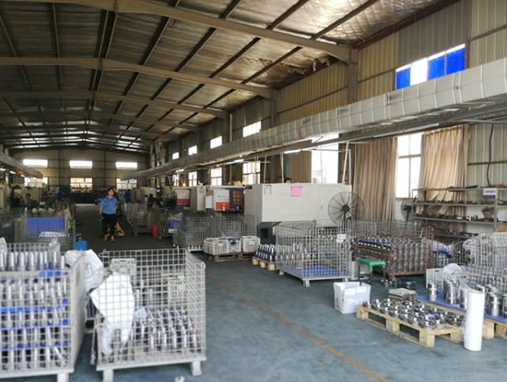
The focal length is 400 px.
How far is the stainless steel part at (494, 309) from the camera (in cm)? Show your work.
Endpoints: (494, 301), (494, 316)
Physical size ≈ 15.1 cm
Apparent size = 316 − 301 = 15 px
Distance = focal length × physical size ÷ apparent size = 400 × 15.1 ÷ 15 = 402.7 cm
